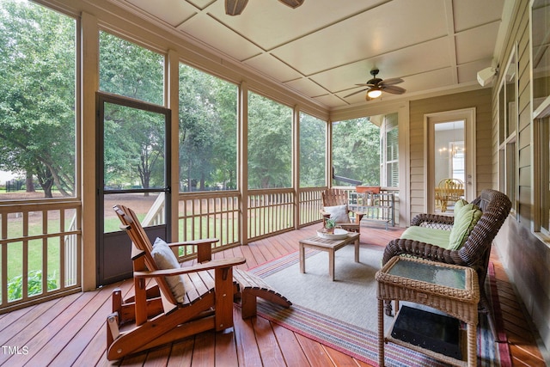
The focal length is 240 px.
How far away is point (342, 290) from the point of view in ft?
8.04

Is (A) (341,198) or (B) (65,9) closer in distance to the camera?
(B) (65,9)

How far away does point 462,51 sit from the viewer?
3533mm

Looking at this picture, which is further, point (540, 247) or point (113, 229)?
point (113, 229)

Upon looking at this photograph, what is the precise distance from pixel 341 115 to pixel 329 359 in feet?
18.8

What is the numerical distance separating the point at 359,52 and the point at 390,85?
0.87m

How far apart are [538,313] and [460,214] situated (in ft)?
2.93

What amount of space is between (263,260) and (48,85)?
116 inches

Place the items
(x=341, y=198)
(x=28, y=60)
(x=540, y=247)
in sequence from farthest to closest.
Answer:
(x=341, y=198) > (x=28, y=60) > (x=540, y=247)

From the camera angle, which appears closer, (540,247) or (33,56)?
(540,247)

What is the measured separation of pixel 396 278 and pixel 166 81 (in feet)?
10.6

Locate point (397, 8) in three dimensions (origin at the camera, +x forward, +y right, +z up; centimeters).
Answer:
(265, 133, 190)

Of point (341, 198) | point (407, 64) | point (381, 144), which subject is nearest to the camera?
point (407, 64)

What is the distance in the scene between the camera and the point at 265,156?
4.70 m

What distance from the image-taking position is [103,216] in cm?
256

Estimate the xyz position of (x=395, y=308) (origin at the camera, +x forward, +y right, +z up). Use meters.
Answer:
(1.94, 0.96, -1.00)

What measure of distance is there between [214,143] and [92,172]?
5.35 ft

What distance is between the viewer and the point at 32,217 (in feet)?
7.25

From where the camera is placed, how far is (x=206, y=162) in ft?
11.9

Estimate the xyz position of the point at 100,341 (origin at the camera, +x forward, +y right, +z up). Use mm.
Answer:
(1688, -1200, -1091)

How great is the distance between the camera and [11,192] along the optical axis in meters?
2.10

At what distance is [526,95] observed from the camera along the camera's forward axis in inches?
82.7

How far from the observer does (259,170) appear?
14.9ft
